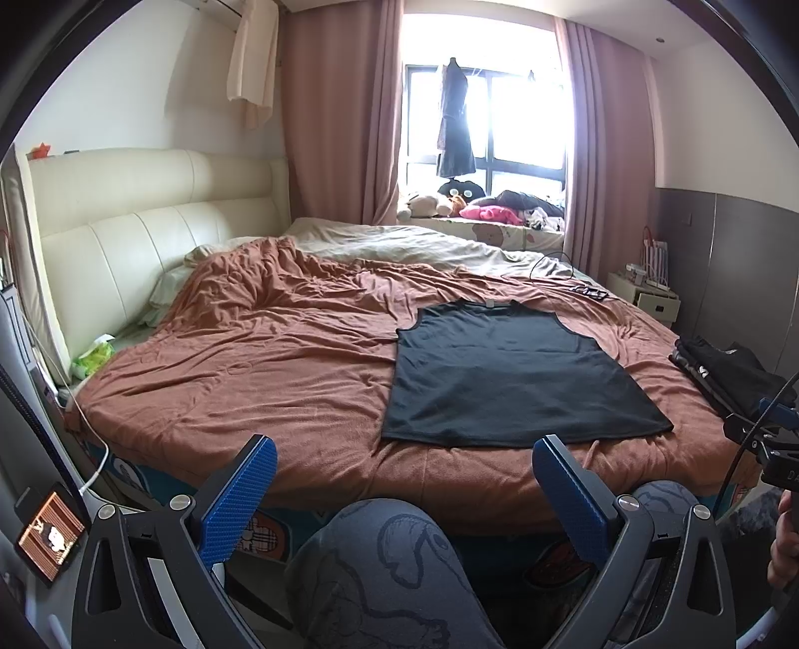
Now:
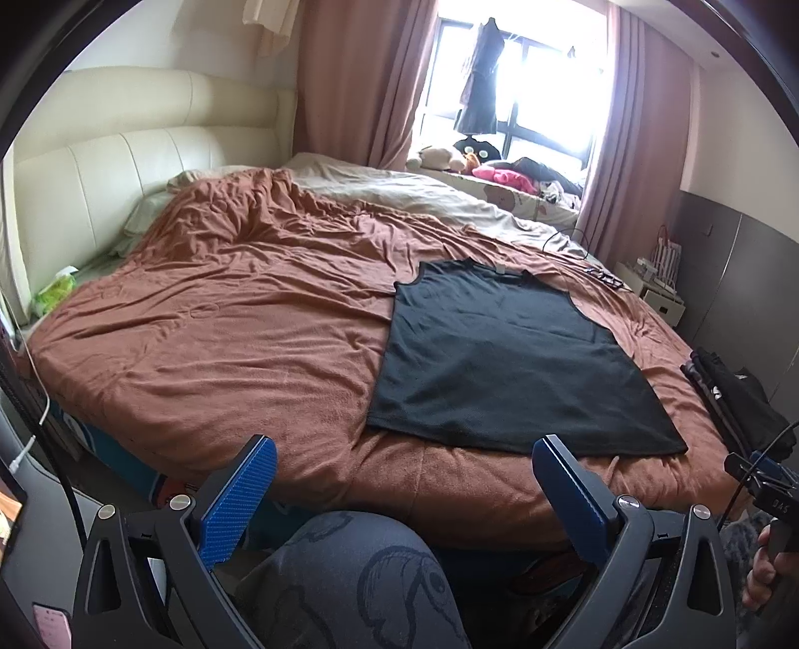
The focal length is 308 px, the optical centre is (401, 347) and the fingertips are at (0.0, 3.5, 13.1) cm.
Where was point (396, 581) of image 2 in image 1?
[406, 537]
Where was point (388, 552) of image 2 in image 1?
[399, 517]
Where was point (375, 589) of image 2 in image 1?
[390, 542]
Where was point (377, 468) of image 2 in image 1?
[392, 466]
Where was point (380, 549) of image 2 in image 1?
[393, 516]
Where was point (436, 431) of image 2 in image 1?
[436, 437]
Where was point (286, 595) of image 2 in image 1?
[325, 559]
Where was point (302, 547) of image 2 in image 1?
[336, 523]
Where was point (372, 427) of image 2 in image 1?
[386, 439]
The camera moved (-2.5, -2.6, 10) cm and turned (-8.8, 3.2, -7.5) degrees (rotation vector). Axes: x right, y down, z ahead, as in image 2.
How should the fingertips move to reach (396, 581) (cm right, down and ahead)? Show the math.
In image 1: (406, 537)
Lens distortion: too large to triangulate
Depth by eye ≈ 16.1 cm
Right of the camera ≈ -0.3 cm
Down from the camera ≈ 15.6 cm
Offset = (right, down, depth) − fingertips = (-0.3, 15.6, 16.1) − (0.0, 3.5, 13.1) = (-0.3, 12.1, 3.0) cm
Between the fingers? no
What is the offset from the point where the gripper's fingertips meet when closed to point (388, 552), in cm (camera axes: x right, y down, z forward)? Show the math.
In image 1: (399, 517)
Lens distortion: too large to triangulate
Depth by eye ≈ 18.2 cm
Right of the camera ≈ -0.9 cm
Down from the camera ≈ 14.4 cm
Offset = (right, down, depth) − fingertips = (-0.9, 14.4, 18.2) − (0.0, 3.5, 13.1) = (-0.9, 10.9, 5.1) cm
Between the fingers? no
